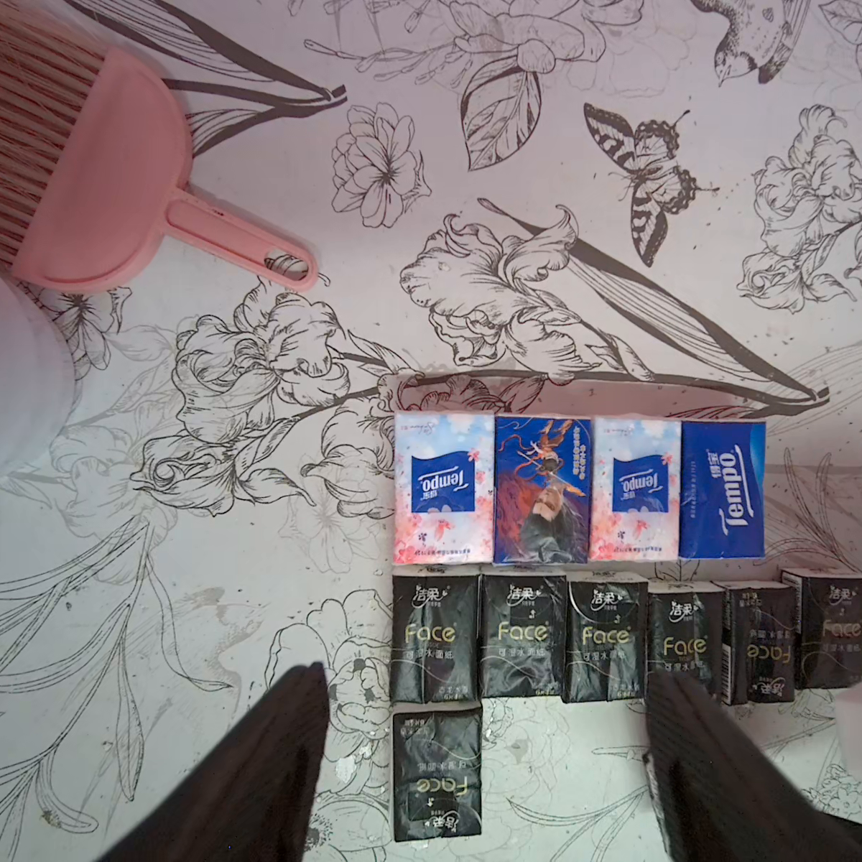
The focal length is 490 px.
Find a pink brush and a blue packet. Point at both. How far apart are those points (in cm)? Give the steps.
Pink brush: pixel (51, 156), depth ~ 24.6 cm
Blue packet: pixel (722, 447), depth ~ 26.9 cm
Gap across the image ~ 37.9 cm
Depth gap = 26.9 - 24.6 = 2.3 cm
Straight-line distance = sqrt(gap across the image**2 + depth gap**2) = sqrt(37.9**2 + 2.3**2) = 38.0 cm
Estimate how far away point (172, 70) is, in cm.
25.8
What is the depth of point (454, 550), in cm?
25.0
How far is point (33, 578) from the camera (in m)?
0.247
